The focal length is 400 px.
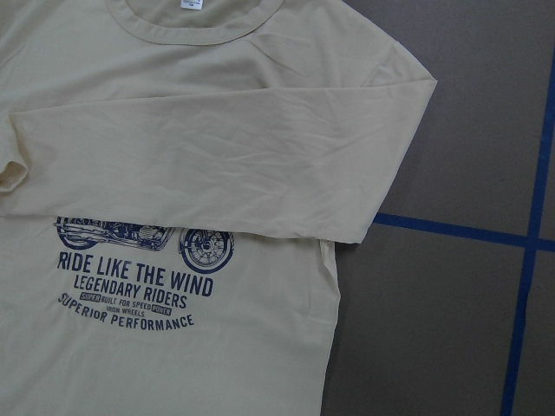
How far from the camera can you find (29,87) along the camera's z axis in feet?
1.309

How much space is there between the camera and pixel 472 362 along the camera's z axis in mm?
356

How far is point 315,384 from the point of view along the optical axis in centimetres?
36.2

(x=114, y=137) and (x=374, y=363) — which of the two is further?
(x=114, y=137)

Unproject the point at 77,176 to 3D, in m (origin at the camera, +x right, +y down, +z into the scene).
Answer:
(-0.195, -0.029, 0.388)

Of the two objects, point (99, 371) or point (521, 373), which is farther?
point (99, 371)

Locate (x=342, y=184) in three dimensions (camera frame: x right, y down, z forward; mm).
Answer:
(59, -21, 366)

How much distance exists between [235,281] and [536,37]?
1.174 ft

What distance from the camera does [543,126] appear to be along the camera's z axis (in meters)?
0.363

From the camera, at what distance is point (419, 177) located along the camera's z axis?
1.211 ft

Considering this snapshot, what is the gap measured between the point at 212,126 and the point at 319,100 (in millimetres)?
104

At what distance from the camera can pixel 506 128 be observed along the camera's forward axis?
36.6 cm

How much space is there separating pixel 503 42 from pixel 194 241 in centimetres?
34.2

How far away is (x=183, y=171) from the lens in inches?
14.99

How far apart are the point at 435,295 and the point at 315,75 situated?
0.231m

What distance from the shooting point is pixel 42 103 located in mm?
397

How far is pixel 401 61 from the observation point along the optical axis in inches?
14.74

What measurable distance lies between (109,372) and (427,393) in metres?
0.292

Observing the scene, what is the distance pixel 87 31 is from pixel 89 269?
0.235m

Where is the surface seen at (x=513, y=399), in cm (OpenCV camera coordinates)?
(20.7, 17.0, 35.1)
